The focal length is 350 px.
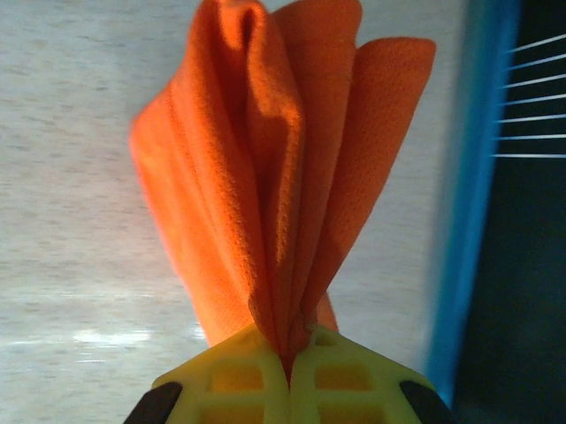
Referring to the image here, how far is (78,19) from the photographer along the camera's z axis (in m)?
0.235

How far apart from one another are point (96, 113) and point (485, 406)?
47.9cm

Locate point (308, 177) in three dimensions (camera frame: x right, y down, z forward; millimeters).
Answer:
(6, -9, 85)

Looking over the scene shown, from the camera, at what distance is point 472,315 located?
1.314 feet

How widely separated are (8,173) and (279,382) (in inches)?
10.46

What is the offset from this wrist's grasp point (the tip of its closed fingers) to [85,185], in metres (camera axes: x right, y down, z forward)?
(-0.148, -0.057, 0.161)

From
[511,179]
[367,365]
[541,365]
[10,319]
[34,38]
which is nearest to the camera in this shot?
[367,365]

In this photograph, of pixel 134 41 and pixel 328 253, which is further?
pixel 134 41

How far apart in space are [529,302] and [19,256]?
450 mm

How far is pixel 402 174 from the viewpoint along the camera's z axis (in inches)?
13.40

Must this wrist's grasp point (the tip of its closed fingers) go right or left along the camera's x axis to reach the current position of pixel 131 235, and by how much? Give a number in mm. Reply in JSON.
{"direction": "left", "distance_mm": 121}

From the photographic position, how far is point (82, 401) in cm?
28.0

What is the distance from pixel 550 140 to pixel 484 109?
0.222 ft

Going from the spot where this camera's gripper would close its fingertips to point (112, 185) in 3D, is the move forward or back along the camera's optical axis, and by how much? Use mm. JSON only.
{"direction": "forward", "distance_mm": 167}

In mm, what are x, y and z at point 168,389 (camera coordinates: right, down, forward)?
(-20, 31, 61)

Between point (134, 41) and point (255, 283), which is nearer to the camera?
point (255, 283)

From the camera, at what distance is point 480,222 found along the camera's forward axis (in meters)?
0.383

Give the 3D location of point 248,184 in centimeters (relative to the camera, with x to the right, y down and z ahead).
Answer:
(-0.9, -0.8, 8.6)

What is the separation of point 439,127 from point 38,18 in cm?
34.2

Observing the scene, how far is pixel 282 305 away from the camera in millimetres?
76

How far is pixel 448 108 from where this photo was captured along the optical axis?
34.5 cm

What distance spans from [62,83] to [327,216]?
9.57 inches

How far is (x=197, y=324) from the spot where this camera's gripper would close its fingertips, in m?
0.229

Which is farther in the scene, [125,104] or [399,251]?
[399,251]

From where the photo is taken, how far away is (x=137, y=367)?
0.949 ft

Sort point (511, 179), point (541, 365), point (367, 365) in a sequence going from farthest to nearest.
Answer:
point (511, 179) → point (541, 365) → point (367, 365)

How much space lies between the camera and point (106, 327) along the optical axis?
276 millimetres
